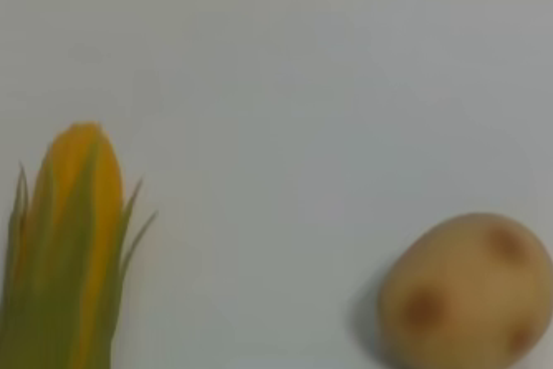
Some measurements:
Can you estimate how wide the potato at [467, 298] actually is?
[A] 0.076 meters
[B] 0.045 meters
[C] 0.130 meters
=> [A] 0.076 meters
distance from camera to the potato at [467, 298]?
[A] 0.384 meters
[B] 0.186 meters
[C] 0.795 meters
[D] 1.644 meters
=> [A] 0.384 meters
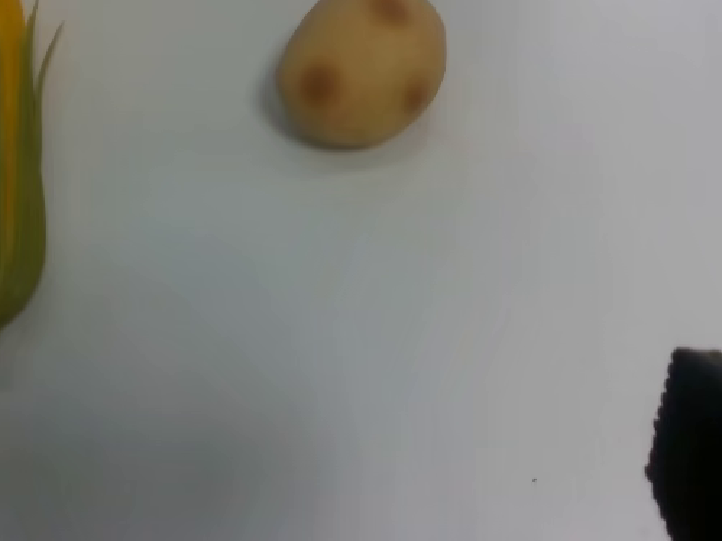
distance from camera to the potato at [363, 62]?
[A] 0.349 meters
[B] 0.650 meters
[C] 1.210 meters
[D] 0.188 meters
=> [A] 0.349 meters
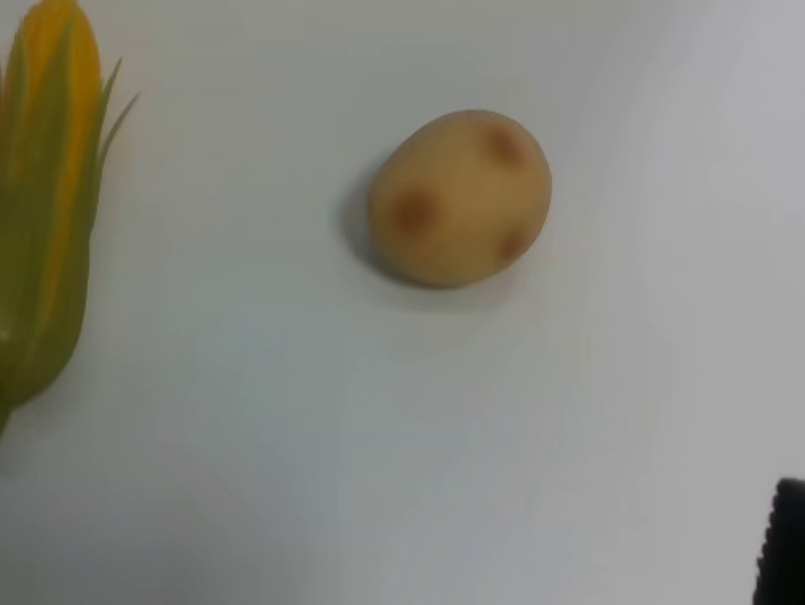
distance from camera to the potato at [458, 201]?
[A] 0.357 meters
[B] 0.570 meters
=> [A] 0.357 meters
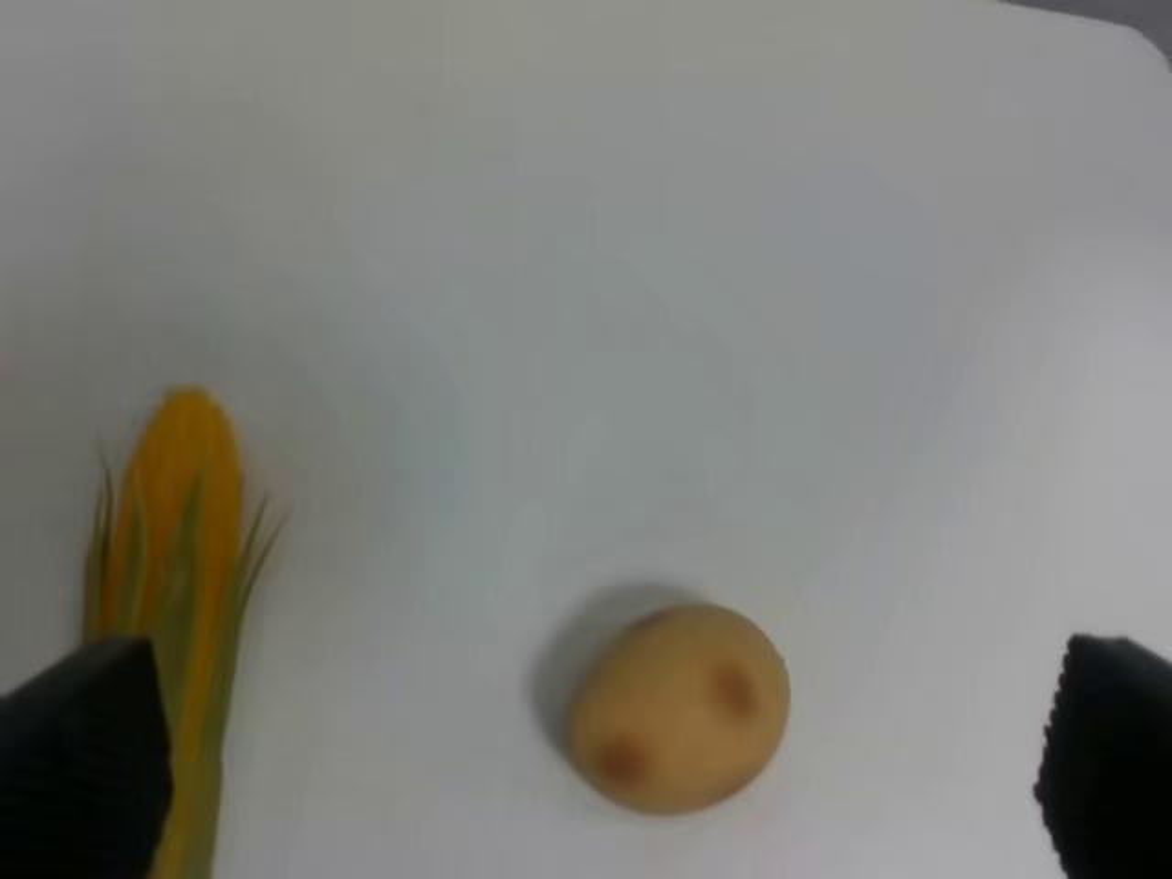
distance from camera to the potato at [682, 709]?
[A] 0.344 meters
[B] 0.543 meters
=> [A] 0.344 meters
